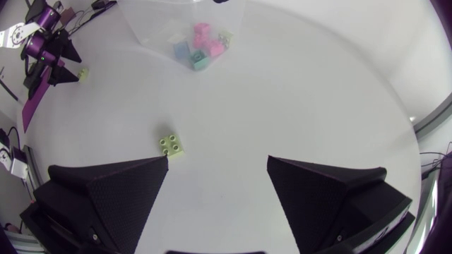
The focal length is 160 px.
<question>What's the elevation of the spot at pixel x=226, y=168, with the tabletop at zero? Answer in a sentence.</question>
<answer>Its height is 0.0 cm.</answer>
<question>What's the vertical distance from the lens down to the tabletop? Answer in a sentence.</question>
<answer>It's 23.8 cm up.</answer>
